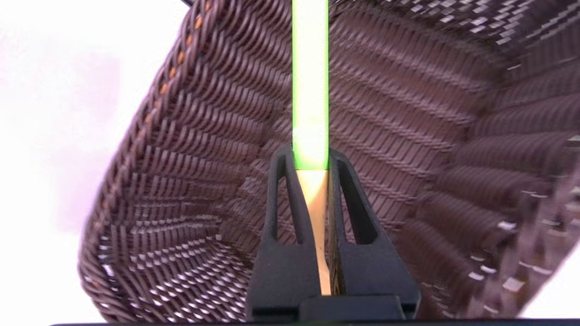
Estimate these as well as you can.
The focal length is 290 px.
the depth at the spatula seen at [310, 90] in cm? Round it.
11
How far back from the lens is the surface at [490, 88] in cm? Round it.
19
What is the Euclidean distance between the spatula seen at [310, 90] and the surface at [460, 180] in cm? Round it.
11
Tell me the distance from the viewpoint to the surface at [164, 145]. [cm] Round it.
18
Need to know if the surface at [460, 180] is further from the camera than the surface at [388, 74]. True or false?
false
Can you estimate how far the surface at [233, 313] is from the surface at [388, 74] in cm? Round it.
20
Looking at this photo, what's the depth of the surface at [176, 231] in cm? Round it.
23
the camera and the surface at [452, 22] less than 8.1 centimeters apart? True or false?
false
